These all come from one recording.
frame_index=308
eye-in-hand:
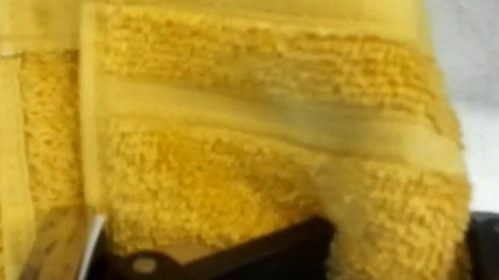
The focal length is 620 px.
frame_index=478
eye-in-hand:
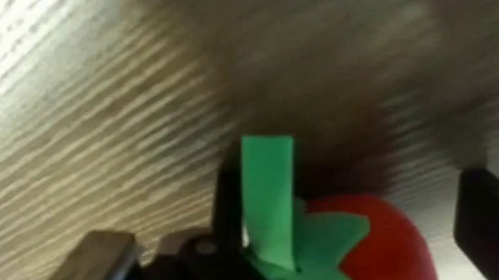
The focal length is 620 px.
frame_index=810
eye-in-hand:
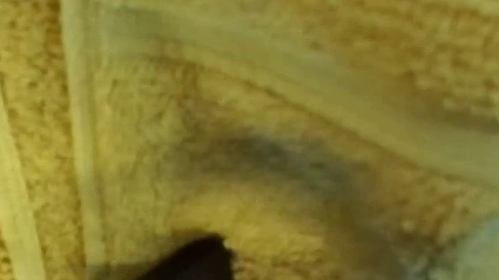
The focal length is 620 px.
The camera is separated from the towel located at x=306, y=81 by 11.7 centimetres.
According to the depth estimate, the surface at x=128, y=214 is 13.1 centimetres from the camera.
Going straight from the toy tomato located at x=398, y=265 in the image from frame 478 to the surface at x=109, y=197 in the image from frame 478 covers 8.0 centimetres.
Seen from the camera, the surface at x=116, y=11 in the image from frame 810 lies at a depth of 11.4 centimetres.
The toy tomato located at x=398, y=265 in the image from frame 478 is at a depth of 13.9 centimetres.
